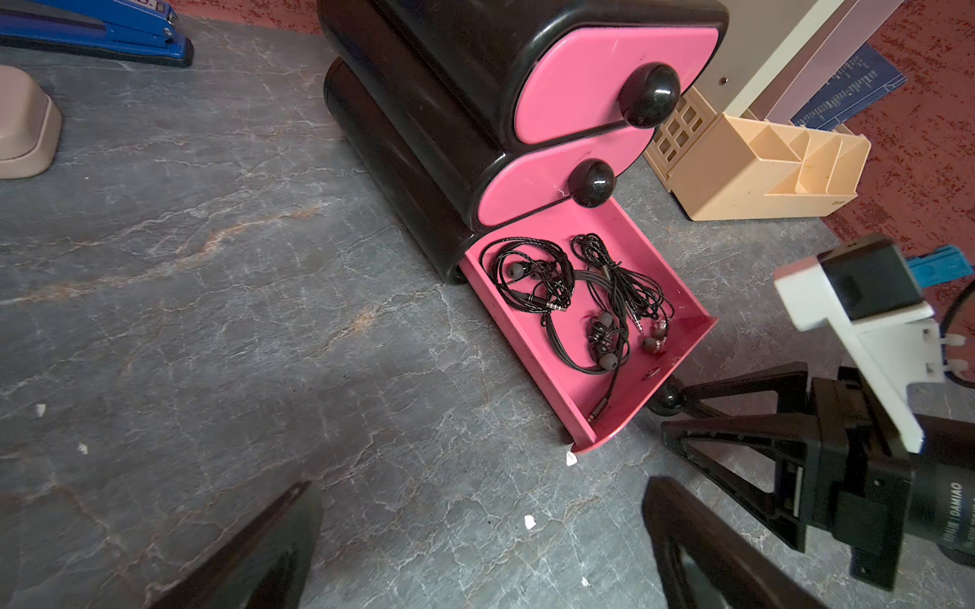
the drawer at <644, 253> separation from fingertips (cm): 28.1
